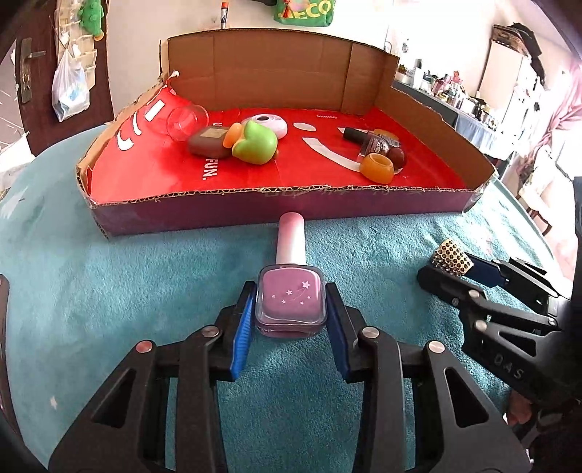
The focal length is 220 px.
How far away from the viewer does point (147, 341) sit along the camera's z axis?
0.215 ft

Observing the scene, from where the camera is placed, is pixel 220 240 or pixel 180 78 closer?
pixel 220 240

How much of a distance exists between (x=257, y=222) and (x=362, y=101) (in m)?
0.33

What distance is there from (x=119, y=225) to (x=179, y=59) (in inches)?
10.81

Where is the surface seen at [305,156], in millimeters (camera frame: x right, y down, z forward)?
(17, -78, 223)

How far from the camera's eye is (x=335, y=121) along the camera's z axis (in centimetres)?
32.2

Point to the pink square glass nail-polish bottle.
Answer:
[289,304]

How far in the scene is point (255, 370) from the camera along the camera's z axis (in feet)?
0.31

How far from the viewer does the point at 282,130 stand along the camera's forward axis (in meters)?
0.23

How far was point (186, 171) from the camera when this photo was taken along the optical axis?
187 mm

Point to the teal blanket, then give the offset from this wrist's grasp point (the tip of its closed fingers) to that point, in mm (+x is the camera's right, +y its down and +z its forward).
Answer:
(108,291), offset (-114, 3, -26)

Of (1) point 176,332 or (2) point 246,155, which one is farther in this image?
(2) point 246,155

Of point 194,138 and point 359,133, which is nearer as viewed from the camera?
point 194,138

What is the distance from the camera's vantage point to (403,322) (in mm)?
117

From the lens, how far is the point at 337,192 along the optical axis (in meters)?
0.13

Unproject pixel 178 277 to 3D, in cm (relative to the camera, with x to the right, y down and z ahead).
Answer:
(-6.7, 2.7, 12.2)

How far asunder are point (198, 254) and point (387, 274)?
4.96 inches

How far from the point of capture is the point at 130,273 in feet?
0.38

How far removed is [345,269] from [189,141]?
188 millimetres
